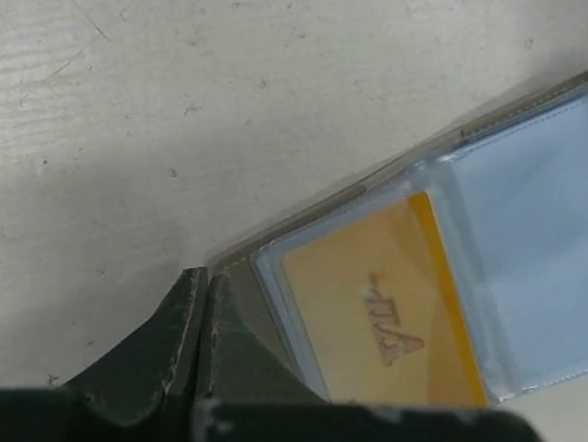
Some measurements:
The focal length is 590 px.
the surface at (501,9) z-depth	21.8 centimeters
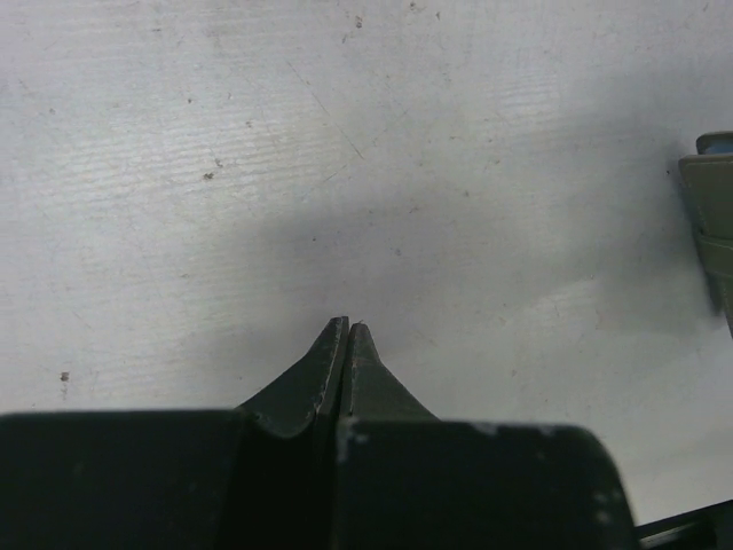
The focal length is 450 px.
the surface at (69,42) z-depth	15.9 centimeters
